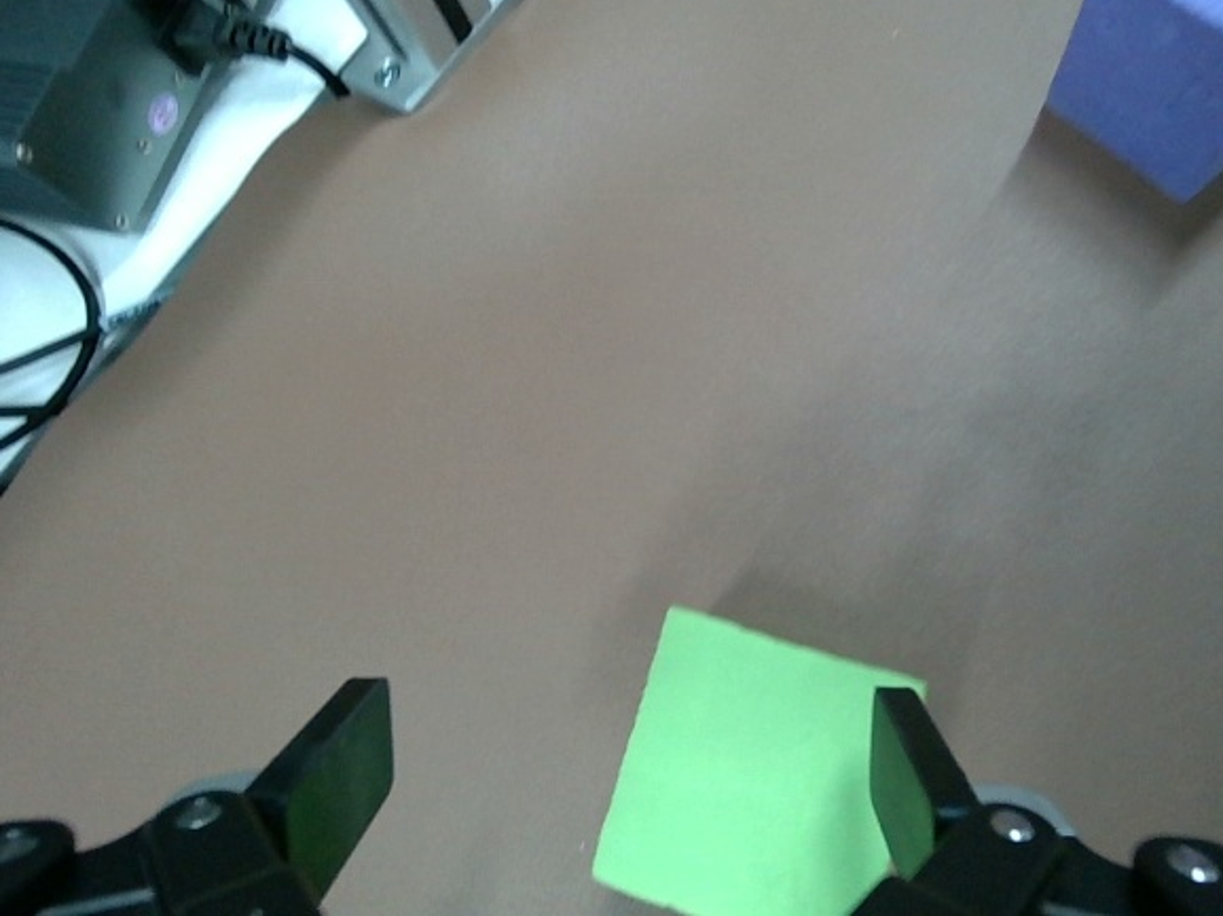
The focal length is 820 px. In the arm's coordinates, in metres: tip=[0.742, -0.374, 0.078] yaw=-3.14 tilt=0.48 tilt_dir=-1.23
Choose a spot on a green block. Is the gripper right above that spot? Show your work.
Green block: pixel (741, 815)
Where the gripper would land: (654, 727)
Error right in the image: about 0.018 m
Error up in the image: about -0.018 m
Image right, in the arm's axes = (cos(yaw), sin(yaw)) = (cos(-3.14), sin(-3.14)) = (-1.000, -0.002)
Image up, in the arm's axes = (-sin(yaw), cos(yaw)) = (0.002, -1.000)
Move = error right * image right + error up * image up = 0.018 * (-1.000, -0.002) + (-0.018) * (0.002, -1.000) = (-0.018, 0.018) m
Target = tip + move = (0.742, -0.374) + (-0.018, 0.018) = (0.724, -0.356) m
Length of the move = sqrt((-0.018)^2 + 0.018^2) = 0.025 m
Lined up (within 0.02 m)? 0.025 >= 0.02, so no
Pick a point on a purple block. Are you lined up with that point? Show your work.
Purple block: pixel (1215, 17)
Where the gripper would land: (654, 727)
Error right in the image: about 0.153 m
Error up in the image: about 0.174 m
Image right, in the arm's axes = (cos(yaw), sin(yaw)) = (cos(-3.14), sin(-3.14)) = (-1.000, -0.002)
Image up, in the arm's axes = (-sin(yaw), cos(yaw)) = (0.002, -1.000)
Move = error right * image right + error up * image up = 0.153 * (-1.000, -0.002) + 0.174 * (0.002, -1.000) = (-0.153, -0.174) m
Target = tip + move = (0.742, -0.374) + (-0.153, -0.174) = (0.589, -0.548) m
Length of the move = sqrt((-0.153)^2 + (-0.174)^2) = 0.232 m
Lined up (within 0.02 m)? 0.232 >= 0.02, so no
